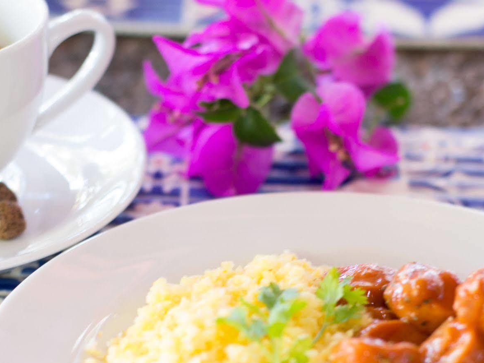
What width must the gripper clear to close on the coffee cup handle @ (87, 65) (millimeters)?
Just about 25 mm.

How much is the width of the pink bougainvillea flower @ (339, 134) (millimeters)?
Just about 44 mm.

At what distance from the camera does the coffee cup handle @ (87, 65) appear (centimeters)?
Maybe 50.4 cm.

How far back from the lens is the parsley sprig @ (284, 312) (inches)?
Its depth is about 15.0 in.

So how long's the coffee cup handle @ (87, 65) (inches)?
Somewhere around 2.1 in.

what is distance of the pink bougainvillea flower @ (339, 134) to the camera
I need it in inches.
Somewhere near 20.0 in.

